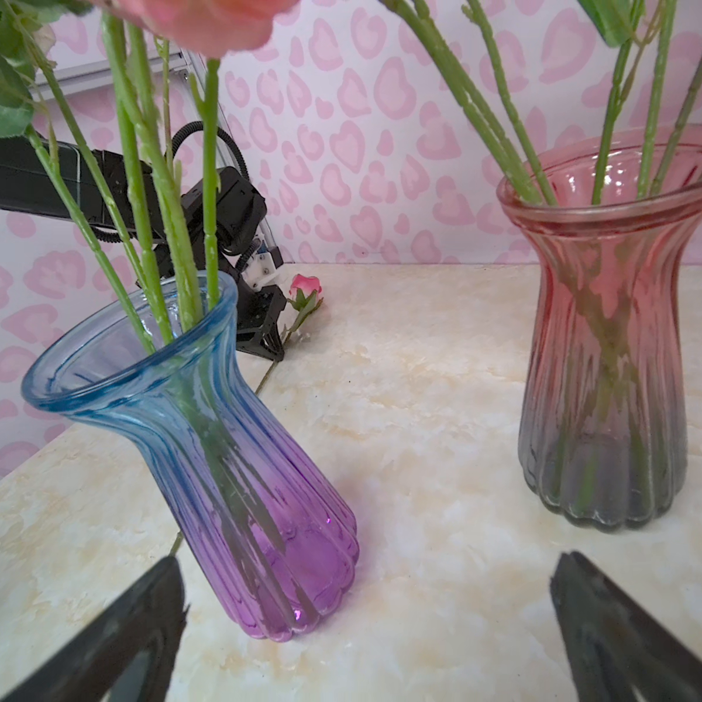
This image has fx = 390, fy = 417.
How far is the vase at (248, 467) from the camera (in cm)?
23.8
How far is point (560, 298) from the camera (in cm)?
20.7
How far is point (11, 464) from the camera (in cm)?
61.6
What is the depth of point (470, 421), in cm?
37.8
